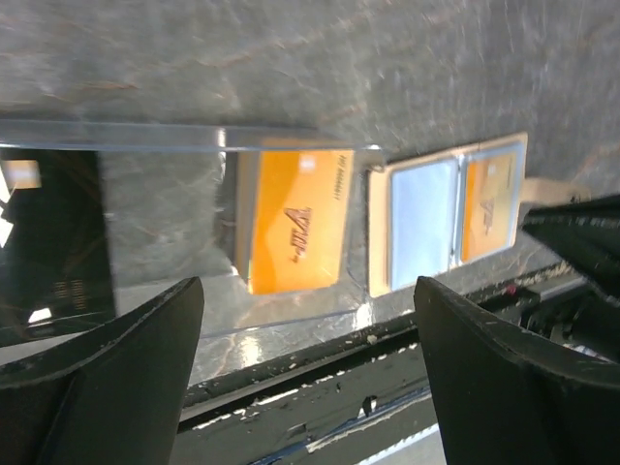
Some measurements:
Prompt: Guess how far the surface at (581, 244) is from the lens. [centimetres] Round it.
Response: 29

Prompt: Can you tell me whether the surface at (509, 40) or the dark card at pixel (22, 242) is closer to the camera?
Response: dark card at pixel (22, 242)

Prompt: Straight-line distance, the surface at (507, 155) to the dark card at pixel (22, 242), in centimetres? Round it.
Response: 33

Prompt: i need the depth for the surface at (522, 283)
[centimetres] Round it.
Response: 42

Prompt: The surface at (554, 82) further away than the surface at (284, 232)?
Response: Yes

Prompt: When you look at this picture and think about how far things are from the camera, which would you say is nearer, the surface at (238, 174) or the surface at (507, 155)?
Response: surface at (238, 174)

